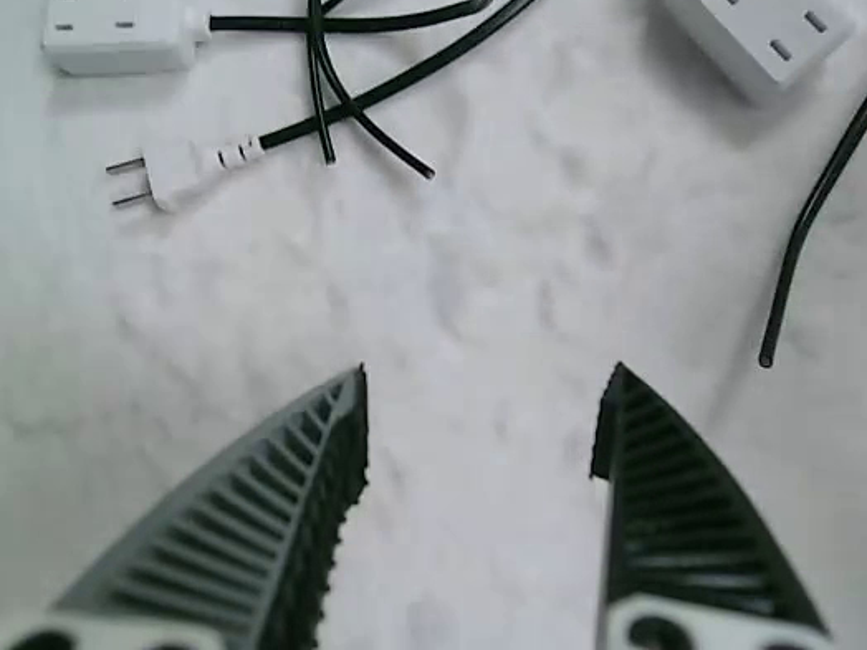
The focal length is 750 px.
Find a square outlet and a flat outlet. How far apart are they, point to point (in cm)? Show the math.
Square outlet: pixel (753, 12), depth ≈ 21.0 cm
Flat outlet: pixel (114, 32), depth ≈ 25.2 cm
Difference in the image plane ≈ 19.5 cm
Depth difference = 25.2 - 21.0 = 4.2 cm
Distance = √(difference in the image plane² + depth difference²) = √(19.5² + 4.2²) = 19.9 cm
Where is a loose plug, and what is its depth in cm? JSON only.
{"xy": [164, 174], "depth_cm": 24.8}
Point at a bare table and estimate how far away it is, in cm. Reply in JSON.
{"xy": [545, 272], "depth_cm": 22.8}
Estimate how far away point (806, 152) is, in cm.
22.0
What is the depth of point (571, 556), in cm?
21.2
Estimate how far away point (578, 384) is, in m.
0.220
